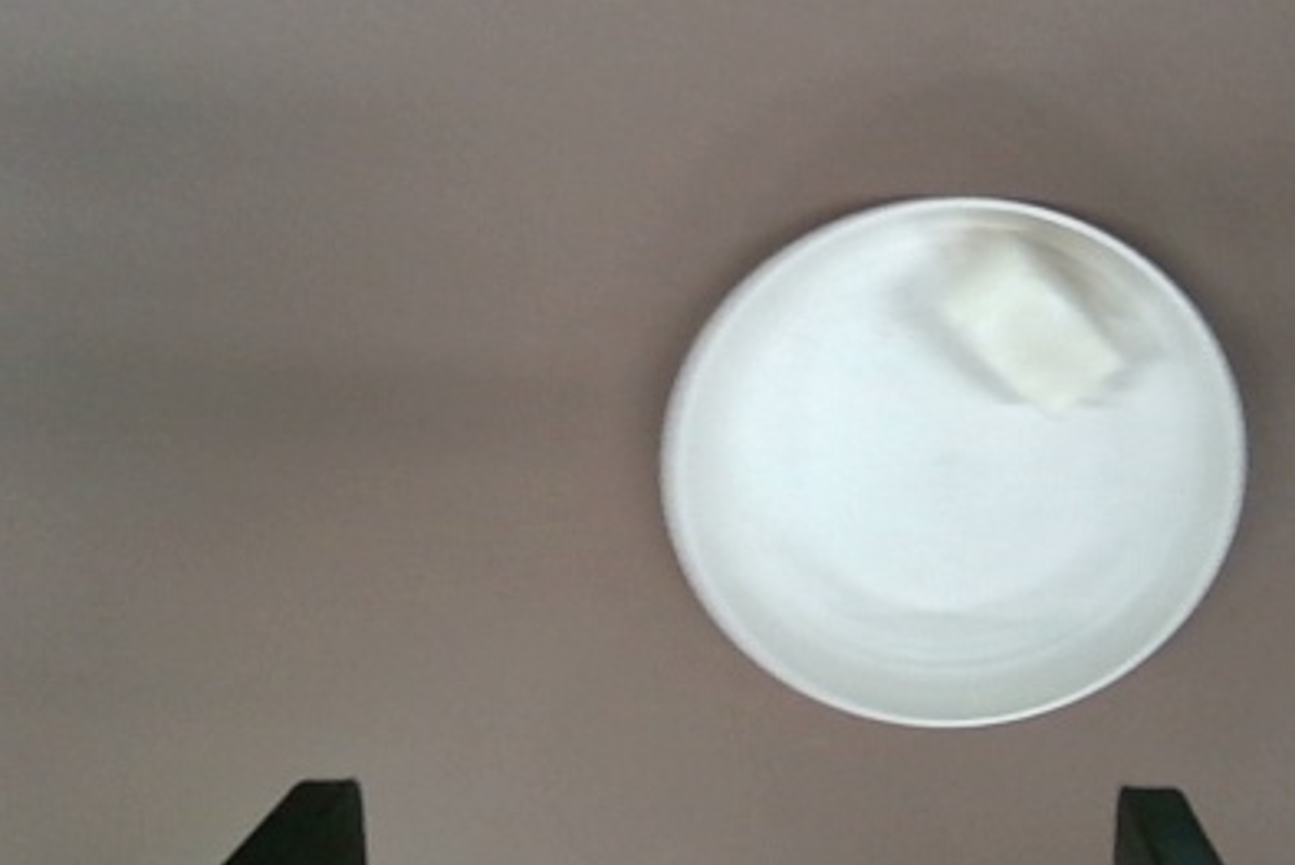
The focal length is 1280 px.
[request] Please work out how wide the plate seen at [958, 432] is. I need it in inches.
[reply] 8.0 inches.
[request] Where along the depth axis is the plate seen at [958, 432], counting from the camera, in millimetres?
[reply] 458 millimetres.
